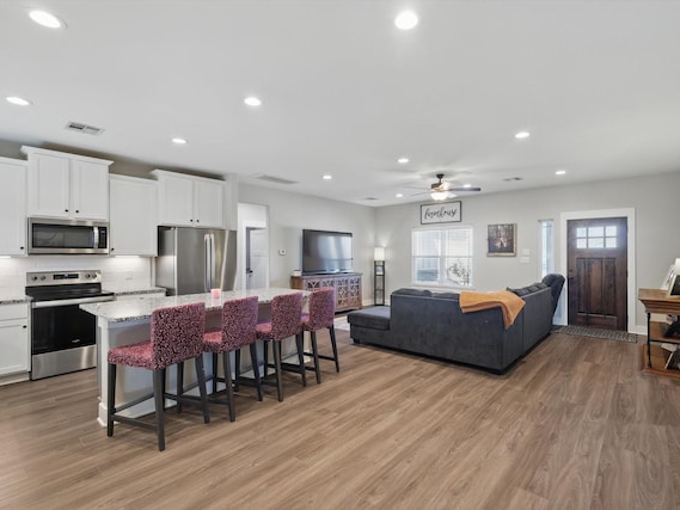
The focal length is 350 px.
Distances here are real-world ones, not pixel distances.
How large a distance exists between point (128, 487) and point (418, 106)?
350 centimetres

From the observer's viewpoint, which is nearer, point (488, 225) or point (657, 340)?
point (657, 340)

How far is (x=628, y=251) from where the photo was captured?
5.78 m

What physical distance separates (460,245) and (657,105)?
5.11 m

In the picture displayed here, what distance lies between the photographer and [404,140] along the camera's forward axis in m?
4.04

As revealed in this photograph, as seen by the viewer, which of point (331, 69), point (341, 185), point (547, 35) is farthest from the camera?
point (341, 185)

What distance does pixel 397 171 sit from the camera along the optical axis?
18.1ft

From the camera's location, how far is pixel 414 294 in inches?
182

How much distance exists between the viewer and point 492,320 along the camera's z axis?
387 cm

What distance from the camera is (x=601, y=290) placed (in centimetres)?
606

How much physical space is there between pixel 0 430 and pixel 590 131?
6.05 m

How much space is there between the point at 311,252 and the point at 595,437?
18.9 ft

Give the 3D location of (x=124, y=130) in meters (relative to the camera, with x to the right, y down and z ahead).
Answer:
(-2.28, -1.32, 3.83)

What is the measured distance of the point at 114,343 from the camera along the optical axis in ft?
9.55

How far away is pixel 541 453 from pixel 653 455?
2.44 feet

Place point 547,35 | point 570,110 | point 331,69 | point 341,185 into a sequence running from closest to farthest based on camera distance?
point 547,35, point 331,69, point 570,110, point 341,185

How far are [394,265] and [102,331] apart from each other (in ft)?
23.5

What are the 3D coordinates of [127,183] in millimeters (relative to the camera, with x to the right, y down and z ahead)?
(-2837, -961, 4830)

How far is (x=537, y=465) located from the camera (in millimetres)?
2257

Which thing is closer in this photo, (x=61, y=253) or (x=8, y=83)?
(x=8, y=83)

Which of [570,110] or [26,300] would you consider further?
[26,300]

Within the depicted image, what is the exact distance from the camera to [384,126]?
3.60m

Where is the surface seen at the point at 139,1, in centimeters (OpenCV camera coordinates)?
(-105, -133, 189)
